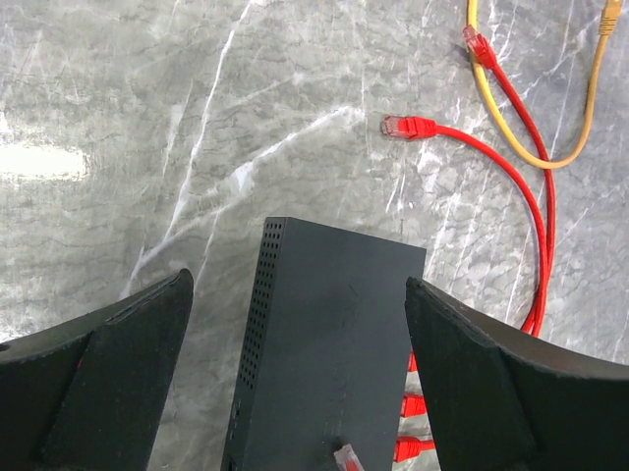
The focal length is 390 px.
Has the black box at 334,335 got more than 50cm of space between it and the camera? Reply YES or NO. NO
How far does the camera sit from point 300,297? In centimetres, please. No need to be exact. Maybe 19cm.
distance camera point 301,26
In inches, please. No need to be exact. 9in.
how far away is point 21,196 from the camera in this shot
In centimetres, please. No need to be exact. 15cm from the camera.
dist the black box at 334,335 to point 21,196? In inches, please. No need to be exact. 6in or so.
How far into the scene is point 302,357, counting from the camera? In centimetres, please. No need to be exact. 20cm.
